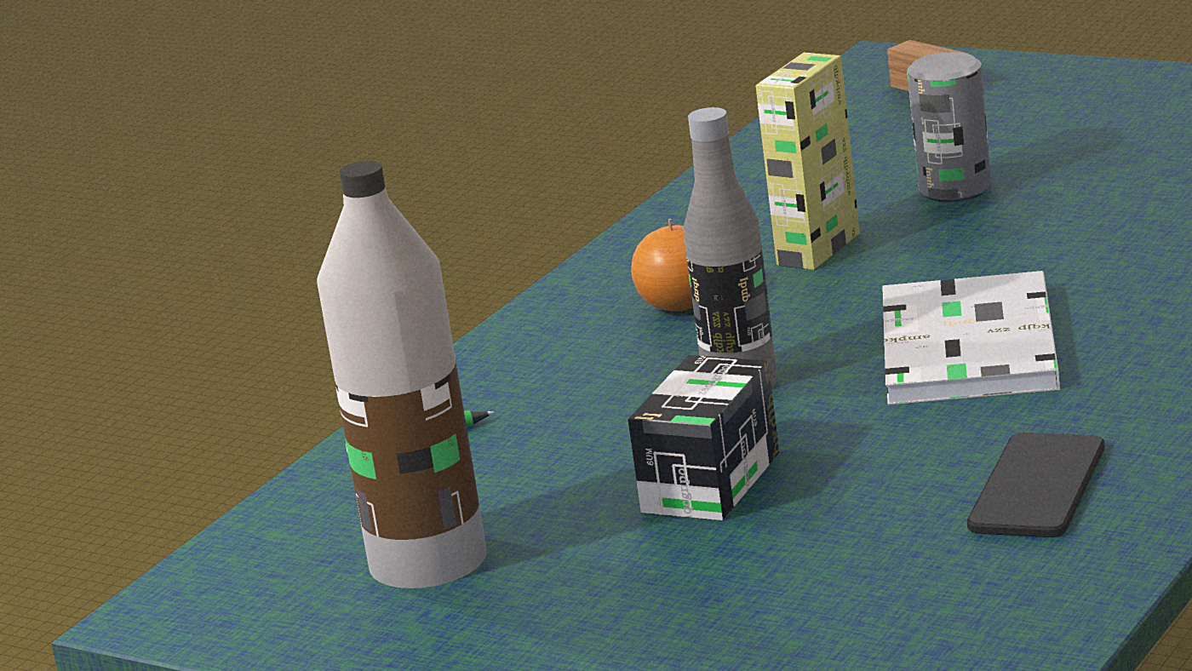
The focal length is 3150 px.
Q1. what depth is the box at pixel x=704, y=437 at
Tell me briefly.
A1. I'd estimate 2.30 meters.

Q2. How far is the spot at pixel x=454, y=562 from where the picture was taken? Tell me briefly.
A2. Maybe 2.29 meters.

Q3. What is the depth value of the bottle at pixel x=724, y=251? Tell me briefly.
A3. I'd estimate 2.46 meters.

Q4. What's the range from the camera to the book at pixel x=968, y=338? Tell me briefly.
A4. The depth is 2.52 meters.

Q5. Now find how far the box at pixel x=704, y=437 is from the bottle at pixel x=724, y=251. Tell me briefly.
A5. 0.22 meters or so.

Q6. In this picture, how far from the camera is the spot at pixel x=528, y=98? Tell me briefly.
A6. The spot at pixel x=528, y=98 sits about 5.24 meters away.

